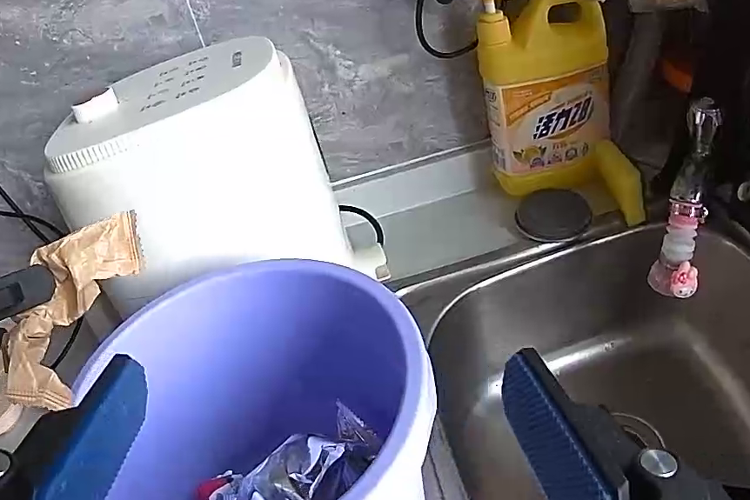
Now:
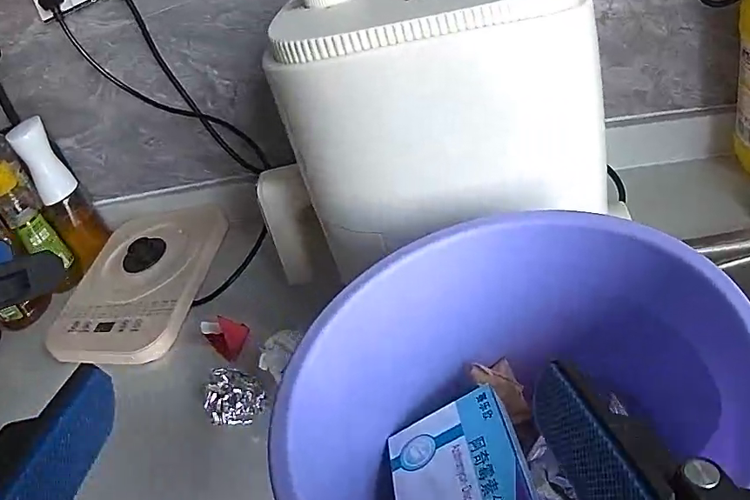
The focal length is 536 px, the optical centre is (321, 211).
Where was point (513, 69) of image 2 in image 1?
[216, 157]
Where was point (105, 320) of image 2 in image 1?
out of view
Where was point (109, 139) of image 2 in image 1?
out of view
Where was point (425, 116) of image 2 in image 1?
[156, 202]
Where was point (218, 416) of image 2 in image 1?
hidden
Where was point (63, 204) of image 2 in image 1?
out of view
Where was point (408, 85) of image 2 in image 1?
[138, 181]
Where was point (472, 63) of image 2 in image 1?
[183, 158]
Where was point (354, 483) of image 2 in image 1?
[139, 489]
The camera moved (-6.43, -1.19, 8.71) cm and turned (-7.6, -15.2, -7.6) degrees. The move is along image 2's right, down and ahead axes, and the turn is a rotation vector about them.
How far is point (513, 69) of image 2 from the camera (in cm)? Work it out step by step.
In image 1: (216, 157)
Lens distortion: too large to triangulate
Estimated depth ≈ 24.4 cm
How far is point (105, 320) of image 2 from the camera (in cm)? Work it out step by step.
In image 1: out of view, so can't triangulate
Estimated depth ≈ 51.3 cm
